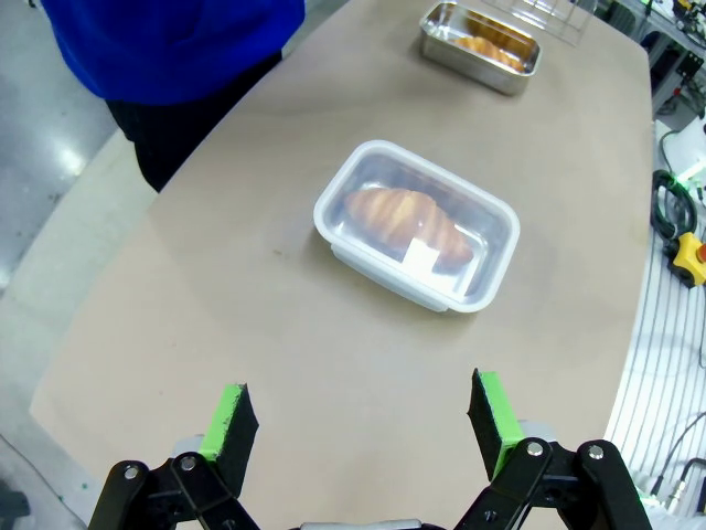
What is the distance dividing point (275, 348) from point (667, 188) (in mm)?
831

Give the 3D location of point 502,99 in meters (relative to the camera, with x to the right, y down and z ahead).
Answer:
(0.223, -0.256, 0.536)

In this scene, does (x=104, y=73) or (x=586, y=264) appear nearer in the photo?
(x=104, y=73)

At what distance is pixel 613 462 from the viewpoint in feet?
0.26

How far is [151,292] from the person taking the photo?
397 millimetres

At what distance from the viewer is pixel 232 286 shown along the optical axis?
1.332 feet

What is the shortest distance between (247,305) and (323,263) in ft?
0.30

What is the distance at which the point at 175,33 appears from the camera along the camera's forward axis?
365 millimetres

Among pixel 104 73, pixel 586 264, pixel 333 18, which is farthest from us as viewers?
pixel 333 18

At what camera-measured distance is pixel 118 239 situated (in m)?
1.38

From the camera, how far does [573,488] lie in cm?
8.3

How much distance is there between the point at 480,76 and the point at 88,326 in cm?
61.6

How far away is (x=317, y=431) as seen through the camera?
0.36 metres

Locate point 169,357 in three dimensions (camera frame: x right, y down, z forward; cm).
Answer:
(-18.8, 8.8, 37.5)

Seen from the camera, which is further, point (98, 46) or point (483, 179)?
point (483, 179)

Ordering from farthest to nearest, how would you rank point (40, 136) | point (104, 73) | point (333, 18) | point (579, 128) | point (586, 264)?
point (40, 136), point (333, 18), point (579, 128), point (586, 264), point (104, 73)

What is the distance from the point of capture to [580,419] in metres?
0.38

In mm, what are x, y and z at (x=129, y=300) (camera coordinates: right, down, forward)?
(-245, 32, 391)

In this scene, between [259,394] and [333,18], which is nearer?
[259,394]

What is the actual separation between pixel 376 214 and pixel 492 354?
0.19 m

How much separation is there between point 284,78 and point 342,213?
242 millimetres

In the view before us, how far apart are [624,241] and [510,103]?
26.2cm

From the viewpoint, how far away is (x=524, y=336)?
0.41 m
